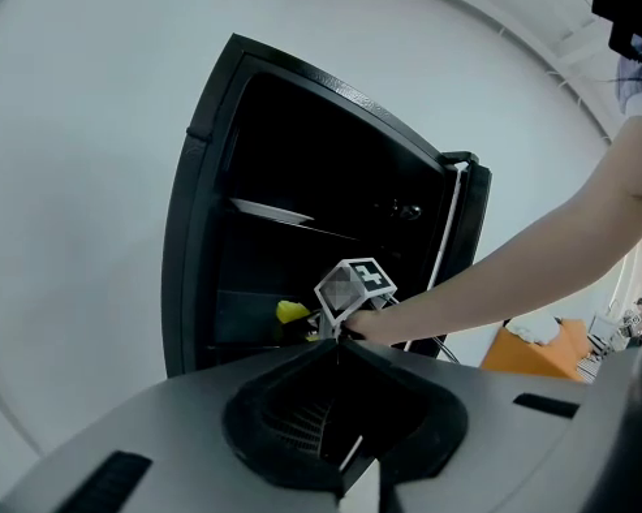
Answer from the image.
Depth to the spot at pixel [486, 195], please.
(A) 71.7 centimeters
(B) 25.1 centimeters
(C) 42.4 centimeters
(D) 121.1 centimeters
(B) 25.1 centimeters
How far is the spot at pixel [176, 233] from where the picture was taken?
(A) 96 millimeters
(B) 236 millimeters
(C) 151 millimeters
(C) 151 millimeters
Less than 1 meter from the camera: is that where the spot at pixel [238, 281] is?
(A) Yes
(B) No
(A) Yes
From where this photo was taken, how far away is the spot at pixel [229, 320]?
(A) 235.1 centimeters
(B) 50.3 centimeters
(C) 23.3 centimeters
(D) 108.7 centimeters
(B) 50.3 centimeters
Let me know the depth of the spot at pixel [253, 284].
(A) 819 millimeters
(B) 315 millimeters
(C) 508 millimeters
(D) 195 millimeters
(C) 508 millimeters
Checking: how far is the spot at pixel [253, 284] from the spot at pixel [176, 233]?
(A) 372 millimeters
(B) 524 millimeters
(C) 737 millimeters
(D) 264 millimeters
(A) 372 millimeters
